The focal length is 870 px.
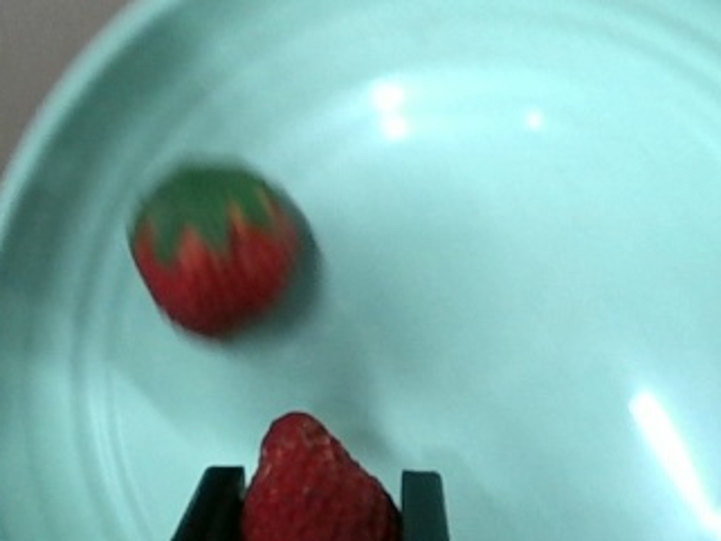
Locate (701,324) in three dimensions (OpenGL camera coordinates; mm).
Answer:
(70, -11, -178)

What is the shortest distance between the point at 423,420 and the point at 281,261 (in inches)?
1.90

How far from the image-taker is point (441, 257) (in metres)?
0.180

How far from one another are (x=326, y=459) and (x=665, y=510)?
81mm

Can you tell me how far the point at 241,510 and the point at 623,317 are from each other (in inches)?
3.37

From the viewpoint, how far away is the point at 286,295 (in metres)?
0.183

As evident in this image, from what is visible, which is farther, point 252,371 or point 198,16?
point 252,371

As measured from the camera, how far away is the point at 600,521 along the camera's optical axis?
0.611ft

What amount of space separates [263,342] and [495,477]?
57 millimetres

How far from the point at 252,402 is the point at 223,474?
0.028 metres

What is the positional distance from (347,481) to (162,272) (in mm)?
50

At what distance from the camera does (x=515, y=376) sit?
18.3 centimetres

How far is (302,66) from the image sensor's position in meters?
0.172

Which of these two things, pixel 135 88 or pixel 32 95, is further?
pixel 32 95

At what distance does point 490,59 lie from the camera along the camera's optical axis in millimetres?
171

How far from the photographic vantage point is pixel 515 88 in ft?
0.566

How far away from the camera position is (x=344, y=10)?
0.547ft

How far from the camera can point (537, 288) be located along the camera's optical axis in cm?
17.9

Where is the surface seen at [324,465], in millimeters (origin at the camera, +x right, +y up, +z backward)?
(-6, -32, -146)

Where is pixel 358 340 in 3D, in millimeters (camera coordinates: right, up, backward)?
(0, -14, -184)
